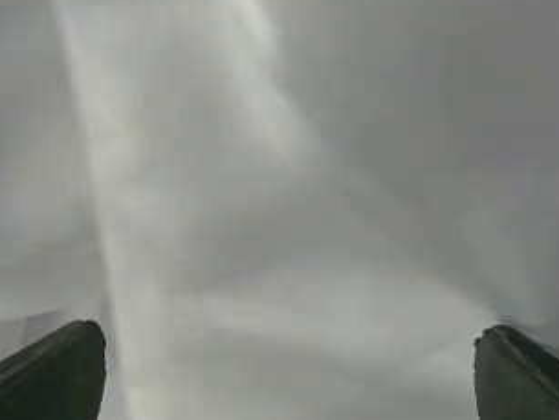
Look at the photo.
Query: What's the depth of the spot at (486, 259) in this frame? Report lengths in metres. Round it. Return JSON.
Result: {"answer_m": 0.15}
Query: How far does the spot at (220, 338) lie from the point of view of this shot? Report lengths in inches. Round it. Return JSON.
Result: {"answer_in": 6}
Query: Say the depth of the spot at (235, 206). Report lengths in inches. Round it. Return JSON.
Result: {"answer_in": 6}
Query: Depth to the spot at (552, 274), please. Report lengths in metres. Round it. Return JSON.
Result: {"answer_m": 0.14}
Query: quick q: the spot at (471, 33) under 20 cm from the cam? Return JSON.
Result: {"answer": true}
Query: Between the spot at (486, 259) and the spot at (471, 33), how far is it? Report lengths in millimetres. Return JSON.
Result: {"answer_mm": 43}
